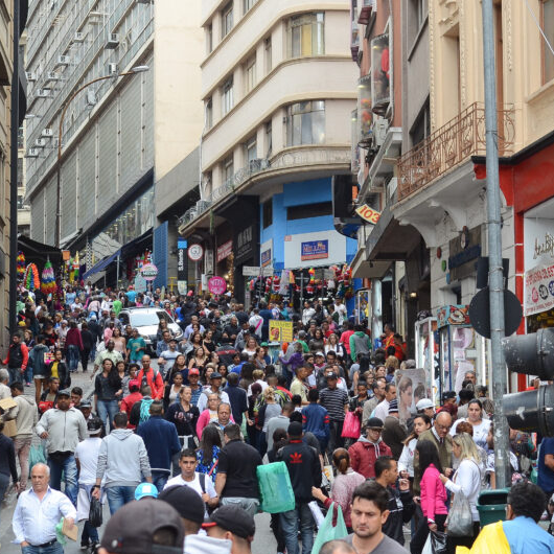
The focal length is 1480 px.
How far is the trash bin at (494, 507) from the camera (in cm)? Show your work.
Edge pixels: (491, 488), (491, 523)
True size ≈ 27.3 cm
Apparent size = 523 − 488 = 35 px
Depth = focal length × true size / apparent size = 1480 × 27.3 / 35 = 1154.4 cm
